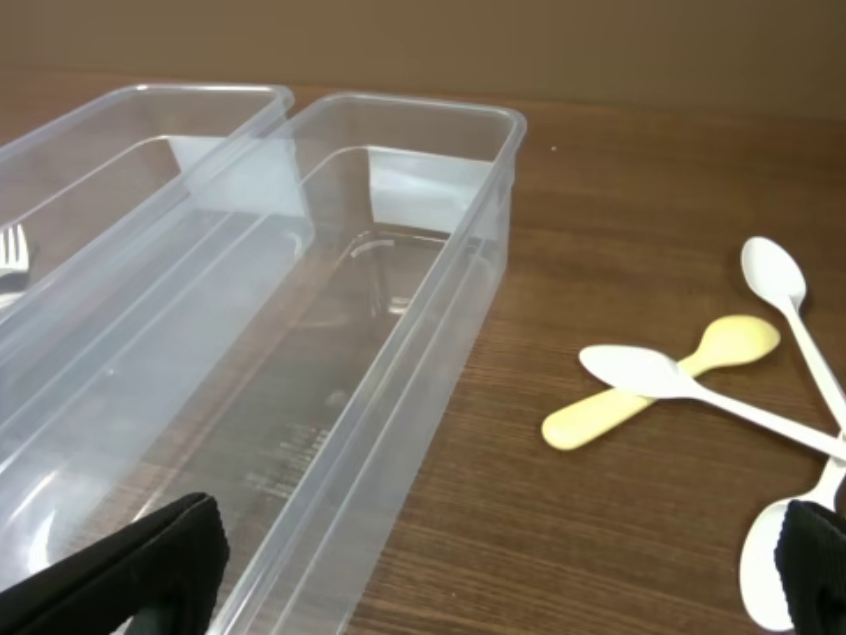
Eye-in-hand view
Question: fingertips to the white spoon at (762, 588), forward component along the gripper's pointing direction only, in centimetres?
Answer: 9.3 centimetres.

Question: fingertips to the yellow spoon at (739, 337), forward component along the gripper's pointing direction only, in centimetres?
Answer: 22.4 centimetres.

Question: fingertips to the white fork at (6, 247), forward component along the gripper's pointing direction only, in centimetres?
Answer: 23.9 centimetres.

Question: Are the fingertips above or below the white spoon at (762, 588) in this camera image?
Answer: Above.

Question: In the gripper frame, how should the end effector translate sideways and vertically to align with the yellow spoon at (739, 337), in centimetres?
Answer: Right by 13.6 centimetres; down by 7.7 centimetres.

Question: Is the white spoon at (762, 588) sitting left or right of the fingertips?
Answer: Right.

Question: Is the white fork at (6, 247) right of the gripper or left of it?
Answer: Left.

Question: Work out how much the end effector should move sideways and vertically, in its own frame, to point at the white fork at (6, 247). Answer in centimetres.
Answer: Left by 28.7 centimetres; down by 2.9 centimetres.

